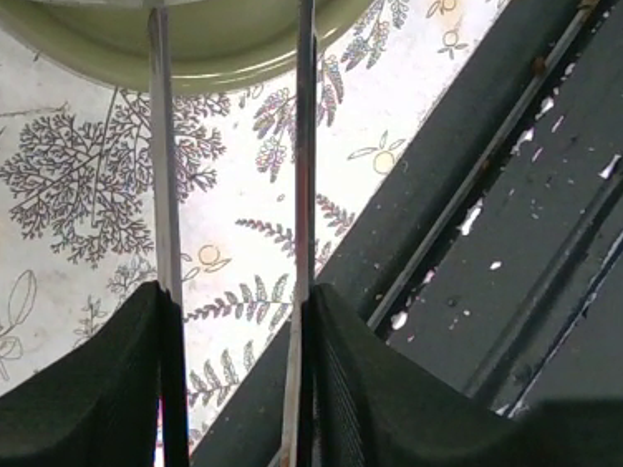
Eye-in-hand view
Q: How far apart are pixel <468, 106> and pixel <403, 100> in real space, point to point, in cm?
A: 2.6 centimeters.
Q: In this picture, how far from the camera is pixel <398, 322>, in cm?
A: 27.9 centimeters.
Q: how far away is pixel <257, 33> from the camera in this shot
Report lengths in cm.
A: 23.9 centimeters.
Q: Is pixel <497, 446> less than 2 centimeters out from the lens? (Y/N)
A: N.
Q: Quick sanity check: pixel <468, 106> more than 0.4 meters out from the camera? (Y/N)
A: N.
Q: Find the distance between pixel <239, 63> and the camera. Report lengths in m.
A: 0.238 meters.
